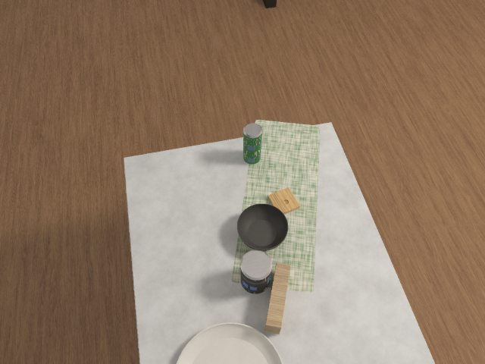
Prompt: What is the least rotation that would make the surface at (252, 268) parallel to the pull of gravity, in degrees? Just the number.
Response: 90

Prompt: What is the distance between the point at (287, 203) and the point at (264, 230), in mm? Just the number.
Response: 105

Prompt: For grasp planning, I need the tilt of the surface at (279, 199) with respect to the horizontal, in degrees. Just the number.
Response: 1

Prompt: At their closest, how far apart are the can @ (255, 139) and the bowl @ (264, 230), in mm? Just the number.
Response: 160

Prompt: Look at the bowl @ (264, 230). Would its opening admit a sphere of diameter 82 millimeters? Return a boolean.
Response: true

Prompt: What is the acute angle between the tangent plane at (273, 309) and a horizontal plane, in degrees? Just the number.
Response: 0

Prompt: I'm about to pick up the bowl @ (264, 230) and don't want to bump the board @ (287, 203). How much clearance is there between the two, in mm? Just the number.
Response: 18

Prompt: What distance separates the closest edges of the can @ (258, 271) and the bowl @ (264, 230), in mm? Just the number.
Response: 26

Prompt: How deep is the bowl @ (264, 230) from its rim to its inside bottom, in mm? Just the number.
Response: 42

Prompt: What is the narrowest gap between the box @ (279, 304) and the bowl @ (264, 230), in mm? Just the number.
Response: 42

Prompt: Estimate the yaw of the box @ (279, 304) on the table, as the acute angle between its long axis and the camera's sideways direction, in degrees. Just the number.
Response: 78

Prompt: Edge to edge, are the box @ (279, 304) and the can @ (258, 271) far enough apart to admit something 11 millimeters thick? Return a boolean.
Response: false

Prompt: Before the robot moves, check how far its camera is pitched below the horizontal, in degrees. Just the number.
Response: 58

